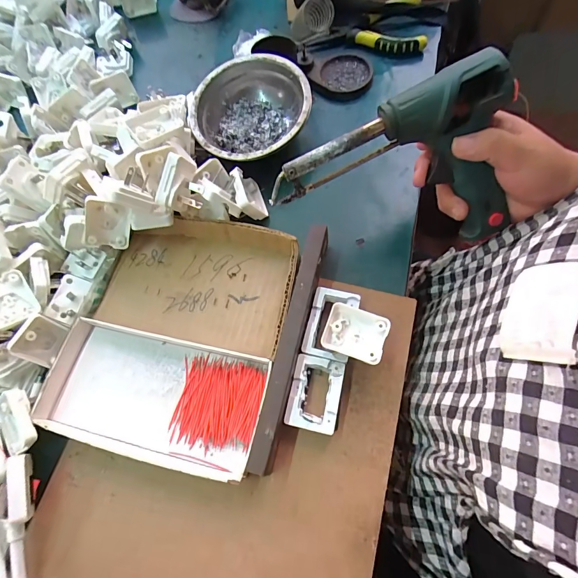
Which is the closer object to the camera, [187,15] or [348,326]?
[348,326]

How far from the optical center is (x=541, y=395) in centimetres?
18.0

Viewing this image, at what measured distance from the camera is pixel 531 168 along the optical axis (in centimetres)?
26.5

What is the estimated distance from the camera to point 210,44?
471mm

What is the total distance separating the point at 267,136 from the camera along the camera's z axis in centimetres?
39.2

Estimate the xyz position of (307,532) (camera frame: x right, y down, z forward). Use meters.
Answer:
(0.013, 0.178, 0.260)

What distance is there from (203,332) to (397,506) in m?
0.241

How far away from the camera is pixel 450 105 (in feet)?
0.836

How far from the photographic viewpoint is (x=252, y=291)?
0.334m

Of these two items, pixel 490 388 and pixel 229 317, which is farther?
pixel 229 317

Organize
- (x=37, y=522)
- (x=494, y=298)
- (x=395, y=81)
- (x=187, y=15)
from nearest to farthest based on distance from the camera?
(x=494, y=298), (x=37, y=522), (x=395, y=81), (x=187, y=15)

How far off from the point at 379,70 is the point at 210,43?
0.748ft

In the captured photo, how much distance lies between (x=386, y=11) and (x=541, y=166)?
0.958ft

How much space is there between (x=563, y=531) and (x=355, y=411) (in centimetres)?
15.3

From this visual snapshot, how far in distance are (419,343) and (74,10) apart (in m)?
0.641

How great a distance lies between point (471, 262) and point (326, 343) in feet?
0.547

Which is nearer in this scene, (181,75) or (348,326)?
(348,326)

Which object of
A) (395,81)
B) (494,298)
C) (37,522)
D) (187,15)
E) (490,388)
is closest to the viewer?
(490,388)

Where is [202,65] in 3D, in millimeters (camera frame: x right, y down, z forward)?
(-113, -293, 466)

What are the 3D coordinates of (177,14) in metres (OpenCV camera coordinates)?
(-0.158, -0.389, 0.506)

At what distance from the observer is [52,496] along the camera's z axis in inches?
11.23

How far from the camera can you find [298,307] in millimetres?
296

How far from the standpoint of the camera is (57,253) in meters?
0.363
